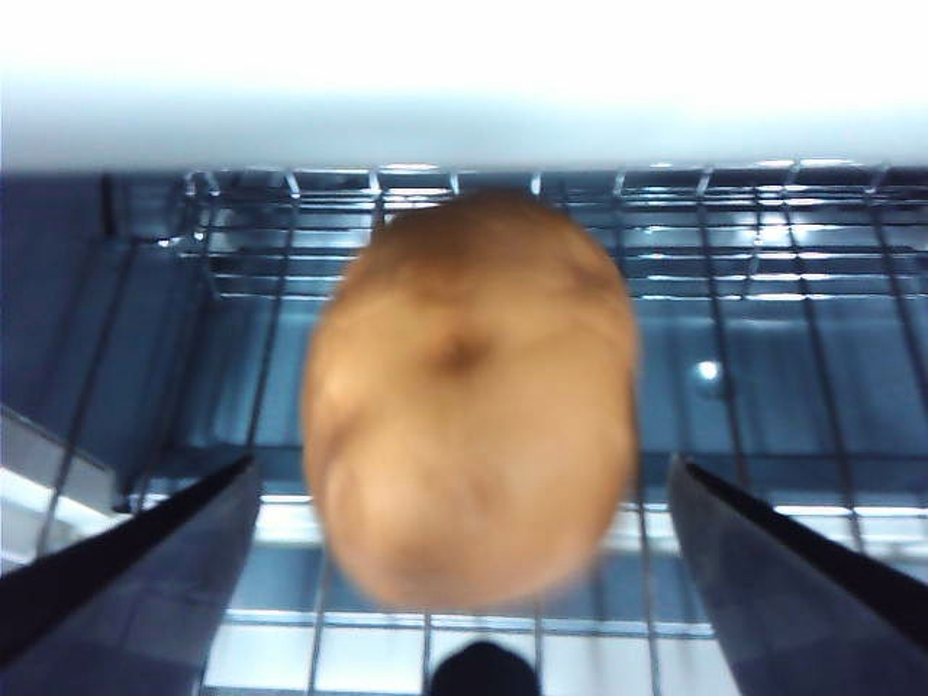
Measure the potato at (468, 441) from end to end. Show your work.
Physical span ≈ 7.6 cm
Edge pixels: (466, 608), (472, 196)
Span in pixels = √((472 − 466)² + (608 − 196)²) = 412 px
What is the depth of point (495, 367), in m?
0.106
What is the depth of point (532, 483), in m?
0.102
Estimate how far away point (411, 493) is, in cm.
10.2
